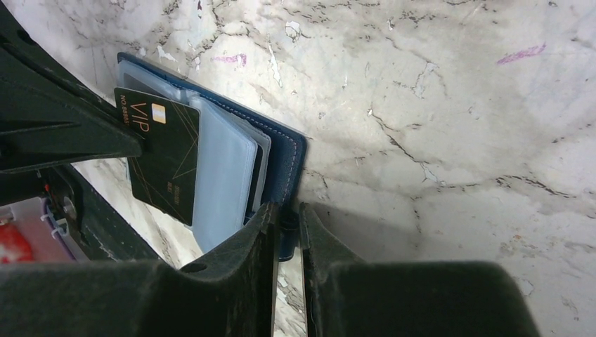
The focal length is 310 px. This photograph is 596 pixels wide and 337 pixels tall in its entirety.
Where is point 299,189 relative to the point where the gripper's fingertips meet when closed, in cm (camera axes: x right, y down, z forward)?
(0.5, -0.9, 0.2)

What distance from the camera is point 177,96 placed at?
0.566ft

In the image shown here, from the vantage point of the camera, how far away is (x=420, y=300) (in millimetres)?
31

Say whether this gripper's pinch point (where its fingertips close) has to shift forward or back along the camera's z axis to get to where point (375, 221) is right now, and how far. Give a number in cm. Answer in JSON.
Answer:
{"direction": "back", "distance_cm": 1.8}

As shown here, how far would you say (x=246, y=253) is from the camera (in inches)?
3.26

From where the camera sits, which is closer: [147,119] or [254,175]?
[254,175]

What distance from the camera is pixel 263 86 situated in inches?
5.75

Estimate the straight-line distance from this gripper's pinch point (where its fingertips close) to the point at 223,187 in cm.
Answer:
4.0

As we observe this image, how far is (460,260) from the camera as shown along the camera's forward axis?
11.4 cm

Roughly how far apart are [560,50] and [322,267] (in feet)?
0.285

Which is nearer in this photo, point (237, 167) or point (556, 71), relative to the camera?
point (556, 71)

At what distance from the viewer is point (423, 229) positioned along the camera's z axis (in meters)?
0.119

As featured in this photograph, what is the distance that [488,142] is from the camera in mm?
98

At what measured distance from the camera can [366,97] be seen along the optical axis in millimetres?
118

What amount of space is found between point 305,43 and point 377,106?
4.1 centimetres

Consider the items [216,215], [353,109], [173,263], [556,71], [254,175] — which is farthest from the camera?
[173,263]

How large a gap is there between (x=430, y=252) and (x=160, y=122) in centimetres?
15.8

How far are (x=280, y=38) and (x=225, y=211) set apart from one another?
9.4 centimetres

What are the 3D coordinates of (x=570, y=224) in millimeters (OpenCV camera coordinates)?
(82, 16, 92)

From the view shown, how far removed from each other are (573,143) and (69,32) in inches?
13.16

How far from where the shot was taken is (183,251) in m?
0.240

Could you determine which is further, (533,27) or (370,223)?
(370,223)

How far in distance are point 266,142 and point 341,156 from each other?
37mm

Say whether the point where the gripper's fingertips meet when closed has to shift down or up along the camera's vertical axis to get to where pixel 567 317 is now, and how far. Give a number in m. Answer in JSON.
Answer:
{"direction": "down", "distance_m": 0.030}

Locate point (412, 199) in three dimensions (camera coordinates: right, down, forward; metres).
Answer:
(0.044, 0.011, 0.118)

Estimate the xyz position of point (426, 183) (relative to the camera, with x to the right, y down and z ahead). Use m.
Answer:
(0.048, 0.005, 0.114)

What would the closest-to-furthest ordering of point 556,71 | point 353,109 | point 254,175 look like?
point 556,71 < point 353,109 < point 254,175
